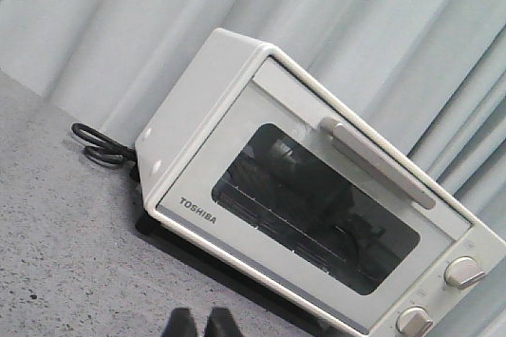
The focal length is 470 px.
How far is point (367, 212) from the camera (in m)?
0.460
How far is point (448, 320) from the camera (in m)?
0.974
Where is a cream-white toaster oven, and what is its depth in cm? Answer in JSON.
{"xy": [276, 141], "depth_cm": 41.3}
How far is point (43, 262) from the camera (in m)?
0.305
